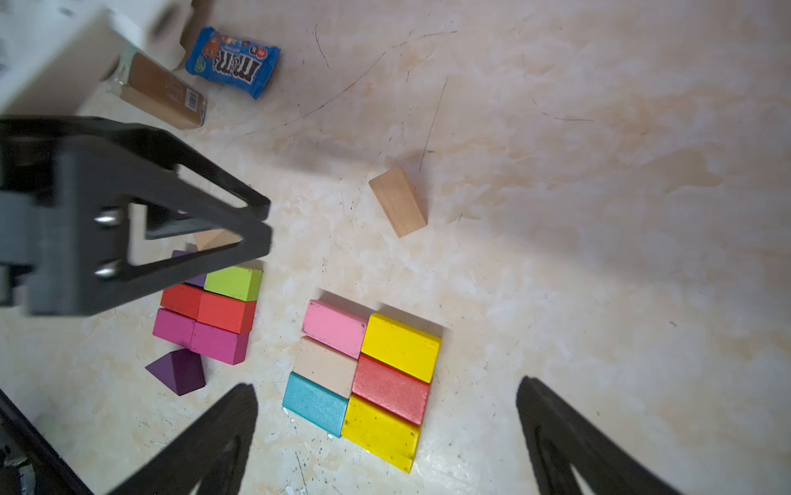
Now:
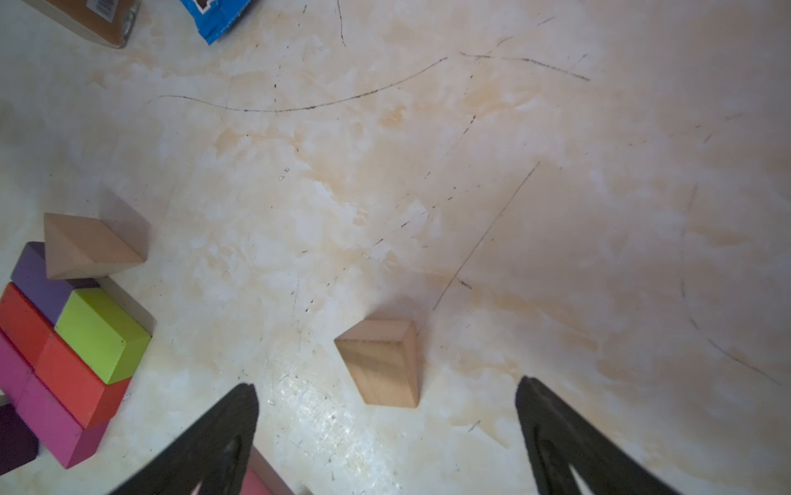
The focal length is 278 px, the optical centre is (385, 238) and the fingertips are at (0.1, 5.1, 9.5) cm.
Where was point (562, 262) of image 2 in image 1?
[475, 117]
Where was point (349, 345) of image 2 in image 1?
[376, 181]
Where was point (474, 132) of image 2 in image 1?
[411, 79]
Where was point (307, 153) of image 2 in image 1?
[326, 129]
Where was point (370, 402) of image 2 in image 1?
[400, 235]
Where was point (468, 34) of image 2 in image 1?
[392, 36]
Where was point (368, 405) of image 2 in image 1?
[400, 238]
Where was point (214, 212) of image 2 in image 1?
[282, 184]
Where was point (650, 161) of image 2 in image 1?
[498, 53]
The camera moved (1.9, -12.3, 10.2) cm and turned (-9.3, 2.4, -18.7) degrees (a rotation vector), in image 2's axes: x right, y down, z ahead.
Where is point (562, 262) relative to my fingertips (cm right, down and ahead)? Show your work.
Match in image 1: (475, 117)
Lens distortion: small, but non-square pixels can throw off triangulation
Depth ≈ 13.7 cm
Right of the camera = (x - centre x) * depth / focal length = (562 - 385) * 13.7 / 278 = 8.7 cm
Down from the camera = (y - centre y) * depth / focal length = (262 - 238) * 13.7 / 278 = 1.2 cm
Offset = (right, down, depth) - fingertips = (8.7, 1.2, 13.7) - (0.1, 5.1, 9.5) = (8.6, -3.9, 4.2) cm
Between the fingers? no
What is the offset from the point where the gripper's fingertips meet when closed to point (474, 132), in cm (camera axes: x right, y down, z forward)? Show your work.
Match in image 1: (411, 79)
Lens distortion: small, but non-square pixels can throw off triangulation
Depth ≈ 15.2 cm
Right of the camera ≈ 4.9 cm
Down from the camera ≈ -5.4 cm
Offset = (right, down, depth) - fingertips = (4.9, -5.4, 15.2) - (0.1, 5.1, 9.5) = (4.8, -10.5, 5.7) cm
Between the fingers? no
